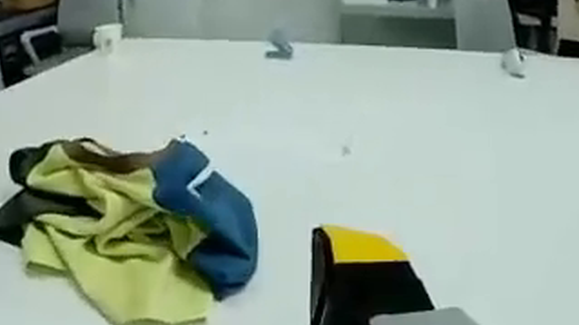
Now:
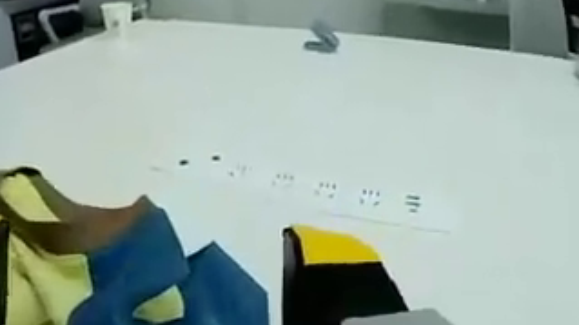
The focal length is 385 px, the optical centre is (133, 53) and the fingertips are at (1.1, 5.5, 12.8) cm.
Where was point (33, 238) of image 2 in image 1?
[109, 169]
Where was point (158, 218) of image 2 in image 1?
[188, 147]
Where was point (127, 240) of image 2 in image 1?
[172, 157]
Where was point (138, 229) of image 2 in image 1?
[177, 151]
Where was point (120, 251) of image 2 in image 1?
[172, 162]
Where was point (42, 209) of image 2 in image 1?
[112, 153]
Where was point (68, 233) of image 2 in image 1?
[134, 159]
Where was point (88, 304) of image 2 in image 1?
[159, 189]
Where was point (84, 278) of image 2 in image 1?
[150, 180]
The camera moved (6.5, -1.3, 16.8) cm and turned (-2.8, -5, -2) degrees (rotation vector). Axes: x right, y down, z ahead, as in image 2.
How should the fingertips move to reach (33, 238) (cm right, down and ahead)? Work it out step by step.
Match in image 1: (109, 169)
Lens distortion: too large to triangulate
Depth ~ 19.7 cm
Right of the camera ~ -5.8 cm
Down from the camera ~ 10.6 cm
Offset = (right, down, depth) - fingertips = (-5.8, 10.6, 19.7) - (1.1, 5.5, 12.8) = (-6.9, 5.1, 6.9) cm
If I closed now, would that point be between the fingertips? no
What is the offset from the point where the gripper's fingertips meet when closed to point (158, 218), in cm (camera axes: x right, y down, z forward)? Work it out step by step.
Match in image 1: (188, 147)
Lens distortion: too large to triangulate
Depth ~ 18.5 cm
Right of the camera ~ 1.3 cm
Down from the camera ~ 8.5 cm
Offset = (right, down, depth) - fingertips = (1.3, 8.5, 18.5) - (1.1, 5.5, 12.8) = (0.2, 3.0, 5.7) cm
If I closed now, would that point be between the fingertips? no
